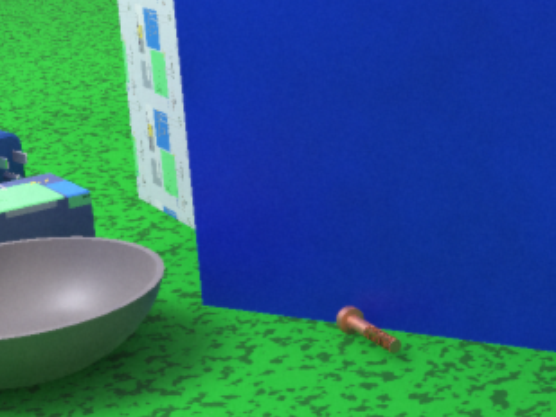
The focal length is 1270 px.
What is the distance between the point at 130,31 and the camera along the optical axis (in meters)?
0.721

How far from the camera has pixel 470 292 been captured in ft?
1.688

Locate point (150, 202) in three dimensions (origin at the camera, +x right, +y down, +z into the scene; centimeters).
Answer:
(-7.3, -0.4, 74.7)

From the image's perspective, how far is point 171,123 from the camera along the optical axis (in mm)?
694

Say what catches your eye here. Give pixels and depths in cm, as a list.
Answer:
- bowl [13, 304]: 58.1 cm
- bolt [357, 324]: 53.0 cm

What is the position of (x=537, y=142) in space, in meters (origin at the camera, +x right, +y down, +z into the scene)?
(0.099, -0.025, 0.480)

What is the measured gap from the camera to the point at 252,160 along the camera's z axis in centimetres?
55.1

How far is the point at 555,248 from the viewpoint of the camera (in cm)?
48.9

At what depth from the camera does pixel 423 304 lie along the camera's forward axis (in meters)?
0.528

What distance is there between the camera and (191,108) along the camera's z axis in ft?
1.835

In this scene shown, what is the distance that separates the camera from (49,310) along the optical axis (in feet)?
1.899
